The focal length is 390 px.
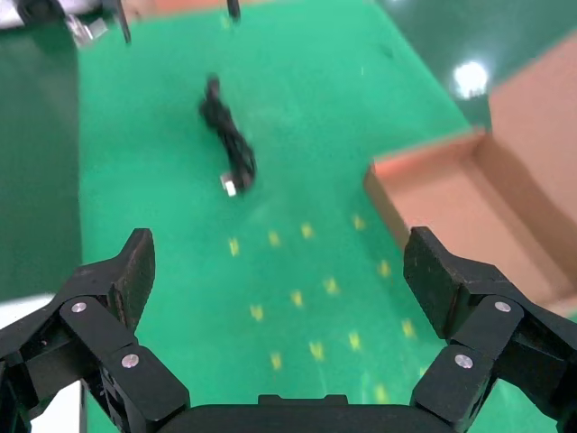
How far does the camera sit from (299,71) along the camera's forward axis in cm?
69.6

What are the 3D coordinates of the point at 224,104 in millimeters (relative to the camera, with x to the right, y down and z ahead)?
(-105, -182, 634)

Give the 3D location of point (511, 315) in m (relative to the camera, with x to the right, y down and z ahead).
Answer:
(0.054, 0.024, 0.100)

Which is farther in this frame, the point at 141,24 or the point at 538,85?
the point at 141,24

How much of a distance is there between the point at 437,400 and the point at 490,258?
492mm

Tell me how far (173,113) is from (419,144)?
0.388m

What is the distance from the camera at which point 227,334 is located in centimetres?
43.1

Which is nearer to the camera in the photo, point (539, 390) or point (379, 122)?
point (539, 390)

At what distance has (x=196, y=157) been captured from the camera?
0.570 metres

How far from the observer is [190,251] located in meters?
0.485

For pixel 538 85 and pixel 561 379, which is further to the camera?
pixel 538 85

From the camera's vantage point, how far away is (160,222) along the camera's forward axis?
0.504m

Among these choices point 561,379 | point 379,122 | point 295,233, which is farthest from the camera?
point 379,122

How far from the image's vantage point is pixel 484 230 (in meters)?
0.534

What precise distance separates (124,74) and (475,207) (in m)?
0.595

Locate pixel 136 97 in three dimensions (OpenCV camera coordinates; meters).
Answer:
(-0.251, -0.196, 0.633)

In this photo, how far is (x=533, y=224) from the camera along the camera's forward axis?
528mm

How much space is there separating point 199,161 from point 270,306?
0.790ft

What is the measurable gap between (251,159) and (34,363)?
48.5 cm

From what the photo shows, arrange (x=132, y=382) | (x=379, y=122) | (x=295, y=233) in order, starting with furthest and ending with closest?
(x=379, y=122), (x=295, y=233), (x=132, y=382)

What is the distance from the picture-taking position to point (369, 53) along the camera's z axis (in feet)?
2.442

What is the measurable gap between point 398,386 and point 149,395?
403 mm

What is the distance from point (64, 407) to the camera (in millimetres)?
367
